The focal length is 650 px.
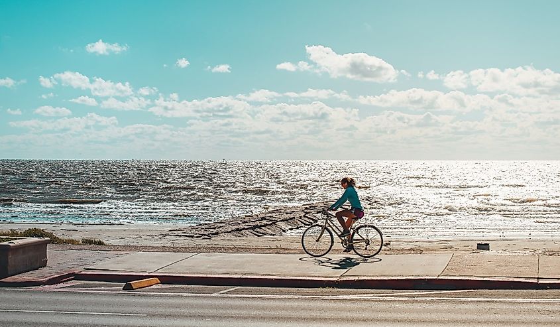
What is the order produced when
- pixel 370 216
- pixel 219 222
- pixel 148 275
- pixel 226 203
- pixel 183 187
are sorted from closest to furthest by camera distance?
pixel 148 275 < pixel 219 222 < pixel 370 216 < pixel 226 203 < pixel 183 187

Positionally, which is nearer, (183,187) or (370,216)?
(370,216)

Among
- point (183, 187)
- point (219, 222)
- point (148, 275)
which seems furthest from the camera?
point (183, 187)

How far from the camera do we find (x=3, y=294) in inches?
428

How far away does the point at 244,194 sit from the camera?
6519 cm

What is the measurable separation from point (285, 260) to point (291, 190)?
61.0m

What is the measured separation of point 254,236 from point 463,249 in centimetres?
1158

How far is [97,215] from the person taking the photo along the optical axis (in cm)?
4028

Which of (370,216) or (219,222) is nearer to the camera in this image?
(219,222)

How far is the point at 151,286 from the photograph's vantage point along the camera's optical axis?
11.6 meters

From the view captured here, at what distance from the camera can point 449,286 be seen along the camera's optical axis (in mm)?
10852

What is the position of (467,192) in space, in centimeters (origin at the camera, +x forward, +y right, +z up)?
(6906, 1995, -303)

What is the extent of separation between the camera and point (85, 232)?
28938mm

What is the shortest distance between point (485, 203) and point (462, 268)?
38704mm

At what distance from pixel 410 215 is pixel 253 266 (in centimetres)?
2738

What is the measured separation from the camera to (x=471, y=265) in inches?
484

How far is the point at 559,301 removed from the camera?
371 inches

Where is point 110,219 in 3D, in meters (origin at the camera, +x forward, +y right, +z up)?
(37.41, -9.78, -3.21)

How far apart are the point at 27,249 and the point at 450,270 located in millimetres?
8154

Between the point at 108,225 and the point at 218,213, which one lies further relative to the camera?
the point at 218,213

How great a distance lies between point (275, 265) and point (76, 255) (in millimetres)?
5035

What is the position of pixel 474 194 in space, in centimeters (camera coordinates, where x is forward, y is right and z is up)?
(6397, 1914, -300)

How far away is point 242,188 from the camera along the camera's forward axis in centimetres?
7644
